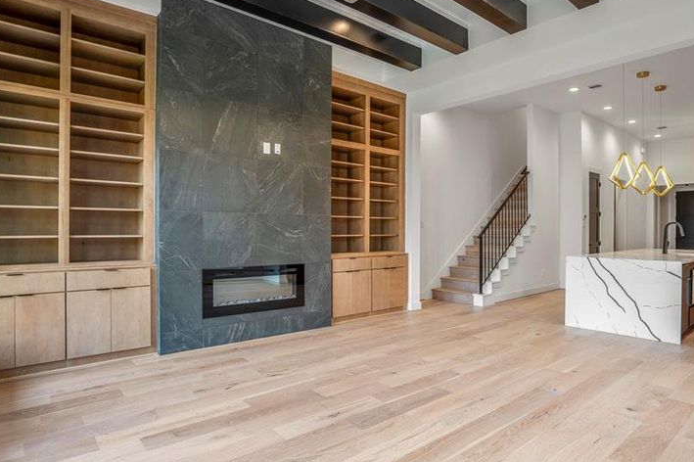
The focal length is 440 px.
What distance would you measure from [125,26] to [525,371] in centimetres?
462

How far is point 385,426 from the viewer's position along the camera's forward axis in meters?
2.63

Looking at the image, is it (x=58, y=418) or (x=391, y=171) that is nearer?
(x=58, y=418)

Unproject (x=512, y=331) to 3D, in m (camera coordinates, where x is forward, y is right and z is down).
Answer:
(4.92, 1.87, 1.13)

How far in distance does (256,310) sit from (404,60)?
3.47 meters

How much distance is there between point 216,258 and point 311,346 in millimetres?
1277

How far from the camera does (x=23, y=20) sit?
405 centimetres

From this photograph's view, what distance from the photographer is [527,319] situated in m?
5.54

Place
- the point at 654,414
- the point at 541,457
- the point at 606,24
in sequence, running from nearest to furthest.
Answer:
the point at 541,457, the point at 654,414, the point at 606,24

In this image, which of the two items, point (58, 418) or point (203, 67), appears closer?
point (58, 418)

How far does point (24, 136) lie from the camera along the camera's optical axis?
406cm

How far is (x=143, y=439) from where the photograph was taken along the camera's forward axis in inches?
101

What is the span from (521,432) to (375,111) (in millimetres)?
5015

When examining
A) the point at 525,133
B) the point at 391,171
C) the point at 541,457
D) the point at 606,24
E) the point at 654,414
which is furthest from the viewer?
the point at 525,133

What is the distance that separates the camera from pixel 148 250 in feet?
13.8

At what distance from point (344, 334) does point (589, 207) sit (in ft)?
20.2

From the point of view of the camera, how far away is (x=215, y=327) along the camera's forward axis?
4459 mm

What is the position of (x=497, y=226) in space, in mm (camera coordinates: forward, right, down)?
(7776, 2706, -81)

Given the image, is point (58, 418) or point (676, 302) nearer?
point (58, 418)

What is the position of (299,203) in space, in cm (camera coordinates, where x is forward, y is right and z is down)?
(506, -53, -32)

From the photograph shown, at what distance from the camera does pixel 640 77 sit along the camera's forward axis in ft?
20.4

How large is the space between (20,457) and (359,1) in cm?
411

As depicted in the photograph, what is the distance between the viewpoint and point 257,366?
3.82 metres
